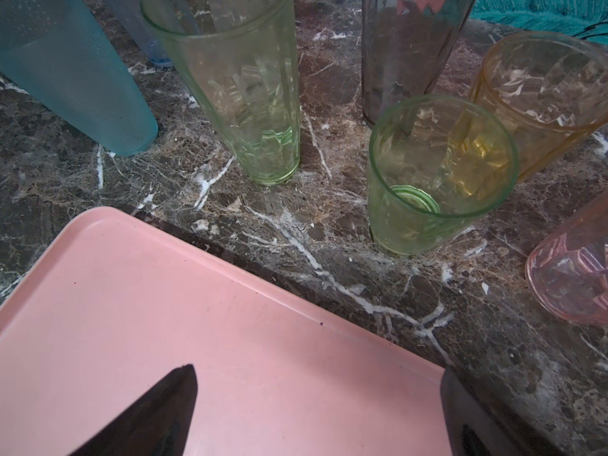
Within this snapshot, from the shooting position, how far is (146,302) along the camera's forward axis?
224mm

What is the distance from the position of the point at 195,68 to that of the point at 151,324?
184mm

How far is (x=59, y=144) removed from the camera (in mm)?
314

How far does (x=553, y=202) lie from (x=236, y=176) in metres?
0.300

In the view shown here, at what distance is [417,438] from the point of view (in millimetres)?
165

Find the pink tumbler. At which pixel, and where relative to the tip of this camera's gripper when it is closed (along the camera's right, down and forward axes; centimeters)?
(605, 257), offset (16.0, -3.9, 3.7)

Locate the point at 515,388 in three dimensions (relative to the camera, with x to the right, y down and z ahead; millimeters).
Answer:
(151, 107, 172)

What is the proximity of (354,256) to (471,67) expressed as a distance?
0.261 meters

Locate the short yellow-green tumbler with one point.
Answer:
(440, 173)

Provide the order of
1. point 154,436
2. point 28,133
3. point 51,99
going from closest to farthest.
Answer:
point 154,436 < point 51,99 < point 28,133

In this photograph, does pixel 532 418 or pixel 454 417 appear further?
pixel 532 418

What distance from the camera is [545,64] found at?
0.570ft

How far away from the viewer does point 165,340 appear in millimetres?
210

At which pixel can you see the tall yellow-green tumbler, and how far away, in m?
(243, 91), 0.163 m

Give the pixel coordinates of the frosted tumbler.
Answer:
(65, 74)

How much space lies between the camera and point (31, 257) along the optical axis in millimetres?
258

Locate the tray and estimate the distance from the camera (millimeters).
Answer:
(191, 295), 222 millimeters

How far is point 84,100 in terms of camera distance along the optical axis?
9.09 inches

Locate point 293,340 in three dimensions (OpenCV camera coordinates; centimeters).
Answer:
(-0.8, 8.3, 19.9)

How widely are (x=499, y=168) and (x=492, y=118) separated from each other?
0.094 feet

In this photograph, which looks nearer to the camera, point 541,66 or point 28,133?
point 541,66

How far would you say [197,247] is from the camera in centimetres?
24.3

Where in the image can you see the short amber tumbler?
(547,91)
